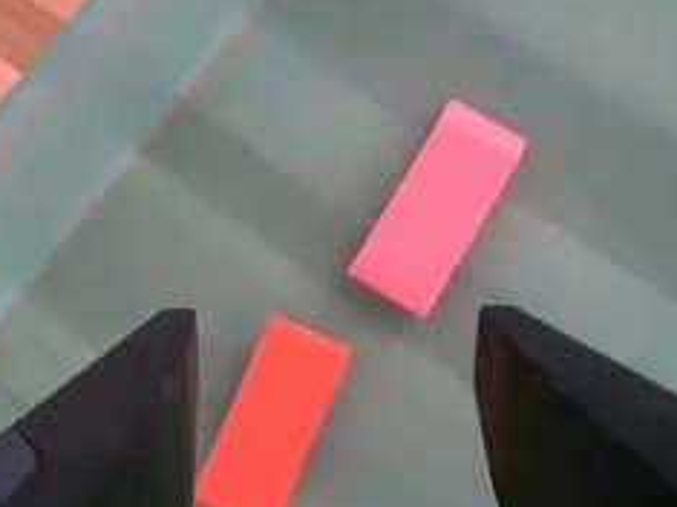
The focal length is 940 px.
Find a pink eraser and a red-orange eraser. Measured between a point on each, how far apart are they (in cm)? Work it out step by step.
Pink eraser: pixel (439, 205), depth ≈ 21.9 cm
Red-orange eraser: pixel (272, 427), depth ≈ 21.0 cm
Difference across the image ≈ 6.3 cm
Depth difference = 21.9 − 21.0 = 0.9 cm
Total distance = √(difference across the image² + depth difference²) = √(6.3² + 0.9²) = 6.4 cm
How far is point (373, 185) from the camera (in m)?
0.23
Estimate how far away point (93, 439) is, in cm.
7.2
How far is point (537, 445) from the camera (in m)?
0.09
